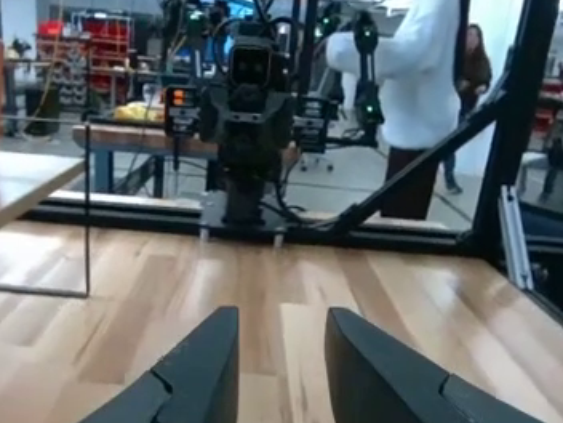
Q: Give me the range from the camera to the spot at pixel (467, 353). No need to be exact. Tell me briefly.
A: That's 52 centimetres.
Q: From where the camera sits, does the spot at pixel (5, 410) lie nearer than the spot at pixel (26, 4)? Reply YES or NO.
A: YES
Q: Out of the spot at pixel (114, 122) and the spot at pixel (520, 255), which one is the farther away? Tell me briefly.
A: The spot at pixel (114, 122) is more distant.
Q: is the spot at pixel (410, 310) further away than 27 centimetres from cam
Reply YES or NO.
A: YES
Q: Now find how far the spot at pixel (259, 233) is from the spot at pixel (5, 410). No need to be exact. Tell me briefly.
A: Just about 47 centimetres.
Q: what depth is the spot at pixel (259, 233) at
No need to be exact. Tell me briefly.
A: Roughly 77 centimetres.
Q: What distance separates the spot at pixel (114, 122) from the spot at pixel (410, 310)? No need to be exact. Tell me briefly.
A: Around 153 centimetres, point to point.
